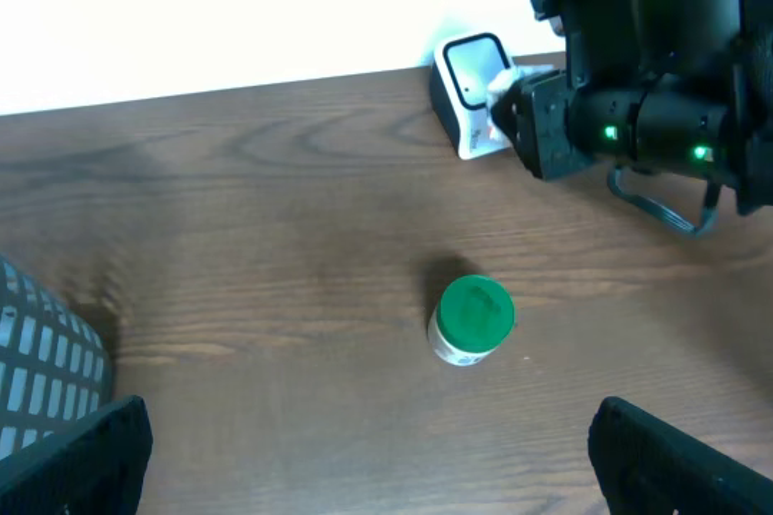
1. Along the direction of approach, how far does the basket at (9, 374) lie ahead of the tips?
15.5 centimetres
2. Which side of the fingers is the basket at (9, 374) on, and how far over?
22.4 centimetres left
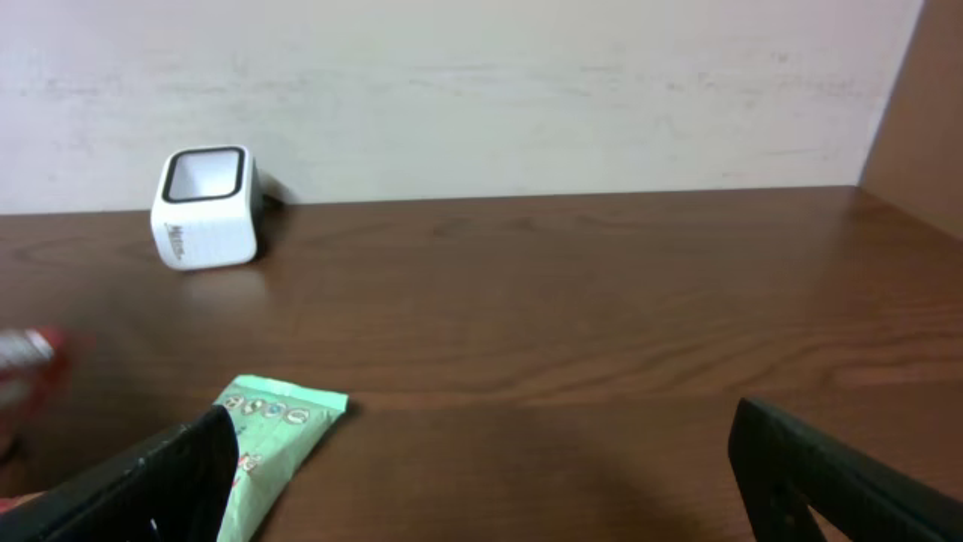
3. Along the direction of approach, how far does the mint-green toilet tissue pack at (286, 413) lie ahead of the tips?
14.5 centimetres
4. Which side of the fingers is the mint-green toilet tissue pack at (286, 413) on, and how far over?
10.9 centimetres left
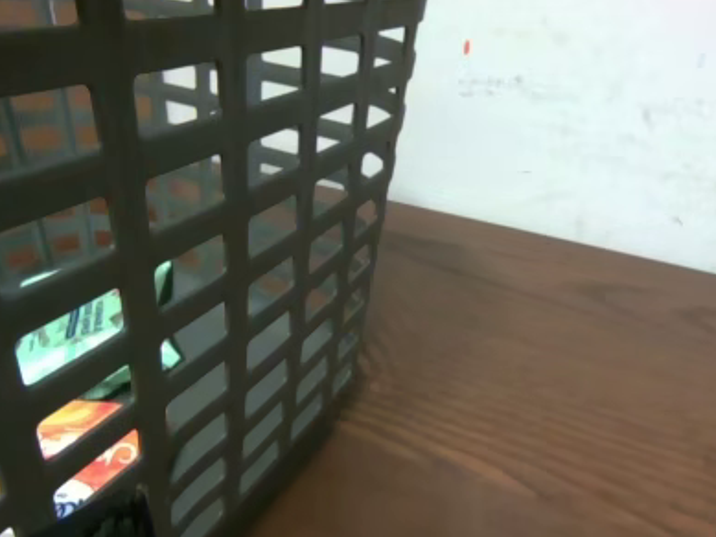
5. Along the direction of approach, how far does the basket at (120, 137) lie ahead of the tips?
5.1 centimetres
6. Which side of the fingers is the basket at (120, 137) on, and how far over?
6.2 centimetres left
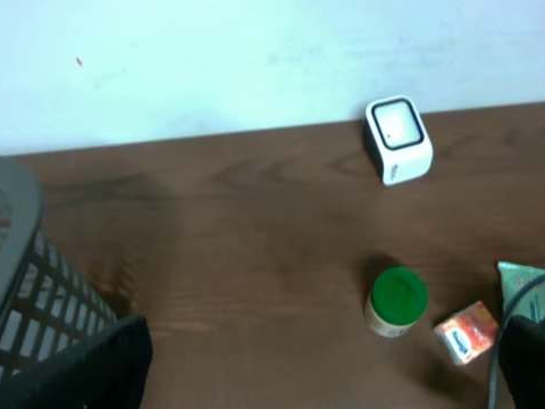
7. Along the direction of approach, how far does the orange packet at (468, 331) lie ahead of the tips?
28.0 centimetres
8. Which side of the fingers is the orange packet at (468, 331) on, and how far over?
18.5 centimetres right
